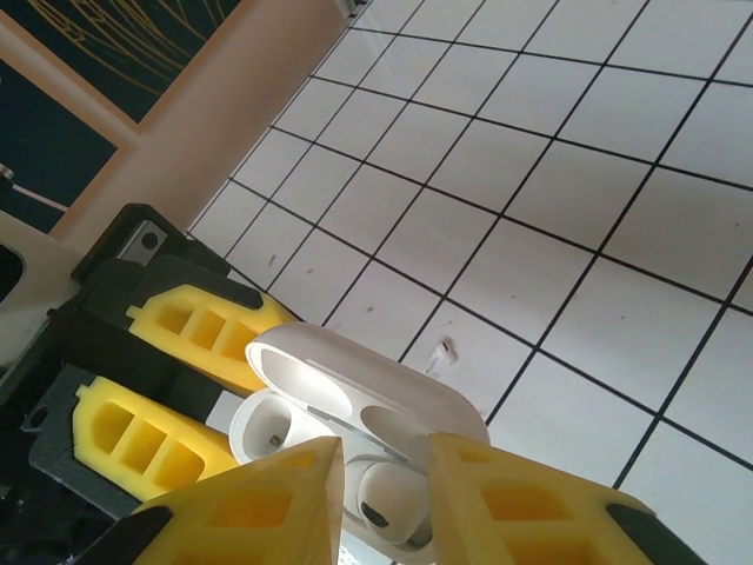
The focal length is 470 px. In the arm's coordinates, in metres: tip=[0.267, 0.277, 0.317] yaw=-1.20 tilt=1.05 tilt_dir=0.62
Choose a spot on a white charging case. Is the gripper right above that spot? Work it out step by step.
White charging case: at (333, 387)
Spot straight below the gripper: (397, 463)
Gap right in the picture ≈ -0.010 m
Gap up in the picture ≈ 0.015 m
Picture right, in the arm's axes = (cos(yaw), sin(yaw)) = (cos(-1.20), sin(-1.20)) = (0.362, -0.932)
Picture up, in the arm's axes = (-sin(yaw), cos(yaw)) = (0.932, 0.362)
Move = gap right × picture right + gap up × picture up = -0.010 × (0.362, -0.932) + 0.015 × (0.932, 0.362) = (0.010, 0.015) m
Target = tip + move = (0.267, 0.277) + (0.010, 0.015) = (0.277, 0.292) m
Distance to move = √(0.010² + 0.015²) = 0.018 m
Lined up (within 0.02 m)? 0.018 < 0.02, so yes
